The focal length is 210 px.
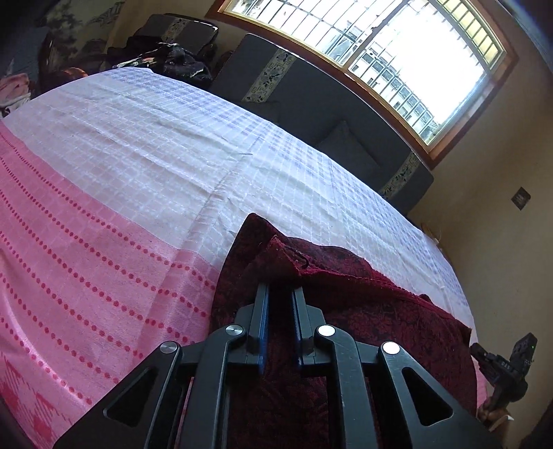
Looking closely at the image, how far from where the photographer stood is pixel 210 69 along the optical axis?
3.033 feet

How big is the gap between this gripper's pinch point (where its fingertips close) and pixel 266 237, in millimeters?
33

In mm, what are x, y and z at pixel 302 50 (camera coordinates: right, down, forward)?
(152, -1075, 905)

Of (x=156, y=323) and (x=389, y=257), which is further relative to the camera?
(x=389, y=257)

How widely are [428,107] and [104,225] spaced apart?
1.966 m

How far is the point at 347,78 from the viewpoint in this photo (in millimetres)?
987

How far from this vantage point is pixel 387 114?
1099mm

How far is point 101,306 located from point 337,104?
125.0cm

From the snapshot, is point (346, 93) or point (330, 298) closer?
point (330, 298)

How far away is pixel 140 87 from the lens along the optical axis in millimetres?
242

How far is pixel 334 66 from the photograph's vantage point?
0.954 m

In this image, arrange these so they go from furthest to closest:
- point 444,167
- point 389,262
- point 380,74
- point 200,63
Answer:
1. point 444,167
2. point 380,74
3. point 200,63
4. point 389,262

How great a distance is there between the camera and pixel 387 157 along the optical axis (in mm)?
1124

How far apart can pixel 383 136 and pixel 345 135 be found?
27.5 cm

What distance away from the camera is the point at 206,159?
211 mm

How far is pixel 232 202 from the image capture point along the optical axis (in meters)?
0.190

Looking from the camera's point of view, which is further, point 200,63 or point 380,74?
point 380,74

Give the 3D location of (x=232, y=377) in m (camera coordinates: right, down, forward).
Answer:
(-0.015, 0.048, 0.058)

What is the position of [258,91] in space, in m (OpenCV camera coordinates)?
(-0.104, -0.771, 0.969)

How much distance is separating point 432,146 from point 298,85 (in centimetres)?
119.8

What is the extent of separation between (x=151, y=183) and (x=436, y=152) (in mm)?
1838

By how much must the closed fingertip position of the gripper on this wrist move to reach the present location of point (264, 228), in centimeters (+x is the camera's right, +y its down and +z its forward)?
(-0.8, -3.8, 0.6)

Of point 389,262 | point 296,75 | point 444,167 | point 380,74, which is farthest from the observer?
point 444,167

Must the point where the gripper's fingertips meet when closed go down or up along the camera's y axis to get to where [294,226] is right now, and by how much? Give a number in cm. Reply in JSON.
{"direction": "up", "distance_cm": 4.2}

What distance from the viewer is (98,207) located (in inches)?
4.33

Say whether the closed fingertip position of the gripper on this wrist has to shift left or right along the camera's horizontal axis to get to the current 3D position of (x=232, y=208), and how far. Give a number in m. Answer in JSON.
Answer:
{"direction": "left", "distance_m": 0.039}

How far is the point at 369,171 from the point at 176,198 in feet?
3.862
